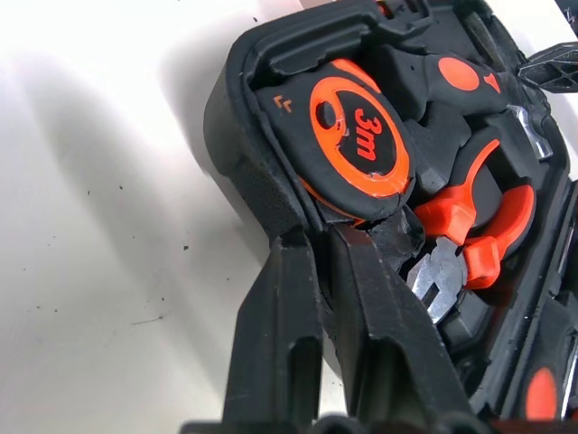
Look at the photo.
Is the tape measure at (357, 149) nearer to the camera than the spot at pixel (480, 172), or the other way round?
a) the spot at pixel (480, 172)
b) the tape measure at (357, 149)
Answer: b) the tape measure at (357, 149)
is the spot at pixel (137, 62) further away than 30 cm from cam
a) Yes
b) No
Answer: b) No
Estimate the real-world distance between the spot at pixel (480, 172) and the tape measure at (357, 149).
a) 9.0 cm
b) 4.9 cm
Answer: a) 9.0 cm
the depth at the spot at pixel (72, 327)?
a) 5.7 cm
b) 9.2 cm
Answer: b) 9.2 cm
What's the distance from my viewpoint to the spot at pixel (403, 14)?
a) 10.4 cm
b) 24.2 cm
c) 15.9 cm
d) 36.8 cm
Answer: c) 15.9 cm
